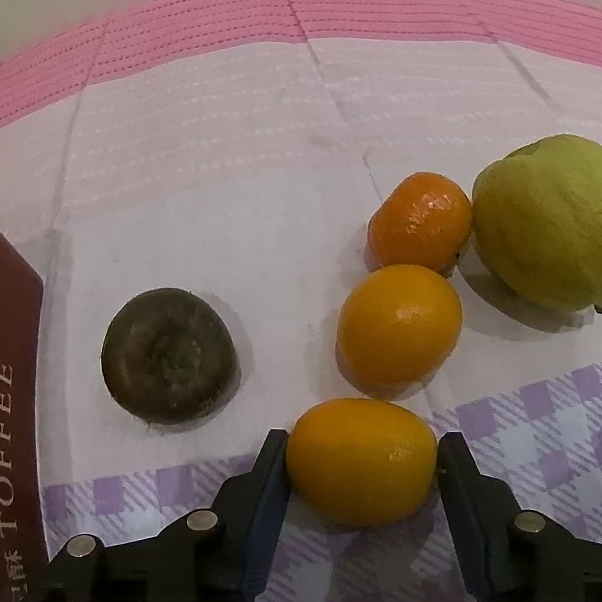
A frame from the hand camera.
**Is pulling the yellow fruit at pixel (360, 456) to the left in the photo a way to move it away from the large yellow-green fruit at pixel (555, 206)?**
yes

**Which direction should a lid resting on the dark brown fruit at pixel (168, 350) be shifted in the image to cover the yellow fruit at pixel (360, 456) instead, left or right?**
right

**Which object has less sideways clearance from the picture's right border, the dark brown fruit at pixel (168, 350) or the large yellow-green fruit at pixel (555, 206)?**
the large yellow-green fruit

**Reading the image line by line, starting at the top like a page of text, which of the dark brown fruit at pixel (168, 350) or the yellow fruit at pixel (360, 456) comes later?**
the yellow fruit

